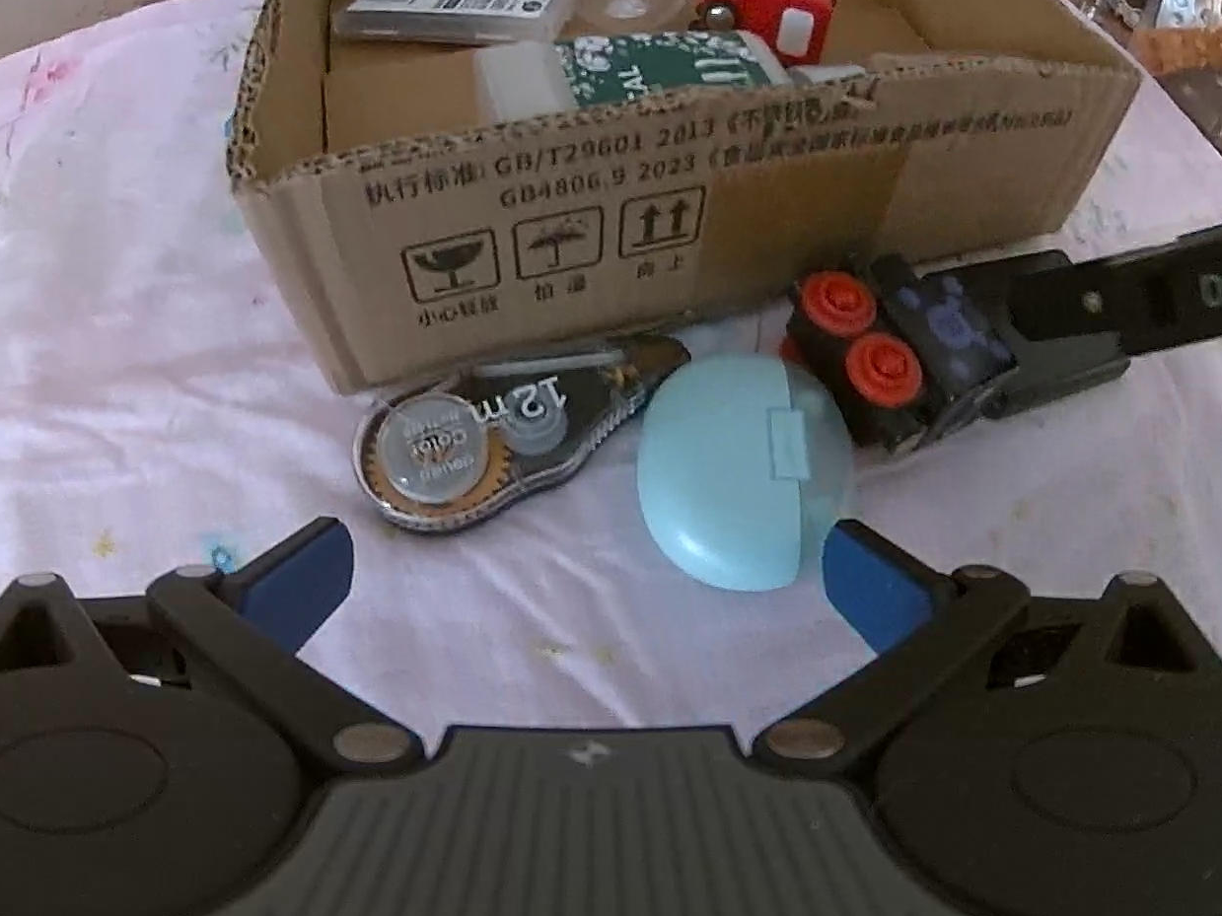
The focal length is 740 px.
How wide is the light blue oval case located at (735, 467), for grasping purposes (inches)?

1.9 in

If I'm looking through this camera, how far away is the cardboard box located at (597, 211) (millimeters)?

155 mm

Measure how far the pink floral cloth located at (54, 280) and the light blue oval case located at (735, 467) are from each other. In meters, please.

0.227 m

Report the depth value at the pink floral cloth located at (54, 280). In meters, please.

0.204 m

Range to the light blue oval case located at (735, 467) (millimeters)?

157 mm

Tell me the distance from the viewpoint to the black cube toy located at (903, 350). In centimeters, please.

16.7 cm

